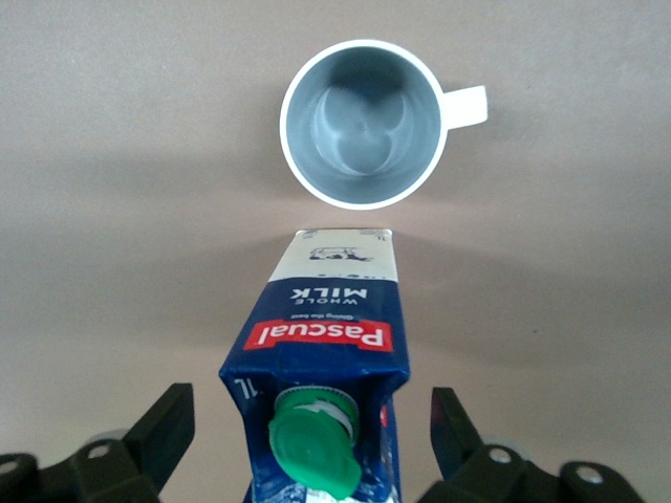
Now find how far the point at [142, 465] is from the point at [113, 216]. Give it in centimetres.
roughly 26.6 cm
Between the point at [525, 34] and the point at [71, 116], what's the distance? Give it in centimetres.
I get 33.2 cm.
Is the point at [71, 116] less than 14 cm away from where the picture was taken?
no
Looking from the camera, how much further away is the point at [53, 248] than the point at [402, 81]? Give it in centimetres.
Around 9.5 cm, I think.
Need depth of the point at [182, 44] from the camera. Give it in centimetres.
28.5 cm or so.
